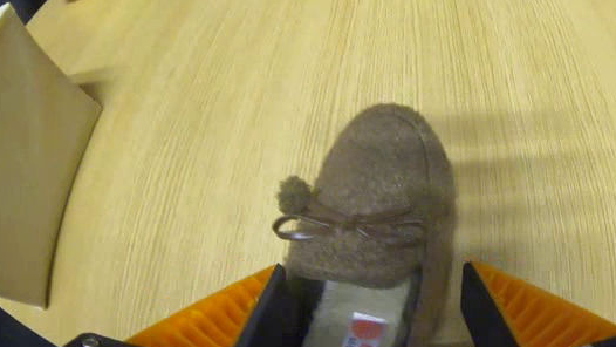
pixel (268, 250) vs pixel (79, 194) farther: pixel (79, 194)
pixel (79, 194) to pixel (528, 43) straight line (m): 0.463
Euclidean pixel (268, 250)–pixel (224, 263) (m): 0.036
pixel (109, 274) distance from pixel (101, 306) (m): 0.035
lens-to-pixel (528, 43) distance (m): 0.286
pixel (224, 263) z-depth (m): 0.271
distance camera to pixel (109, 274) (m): 0.290
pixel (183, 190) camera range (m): 0.310
